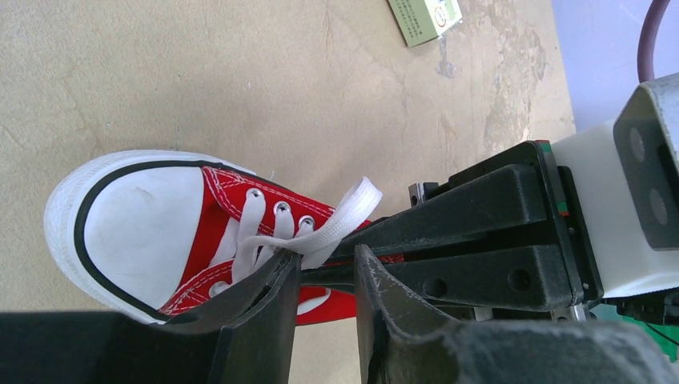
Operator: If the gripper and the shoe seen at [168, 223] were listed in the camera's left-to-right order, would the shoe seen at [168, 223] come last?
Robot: No
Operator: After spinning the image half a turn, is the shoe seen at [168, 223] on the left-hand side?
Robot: No
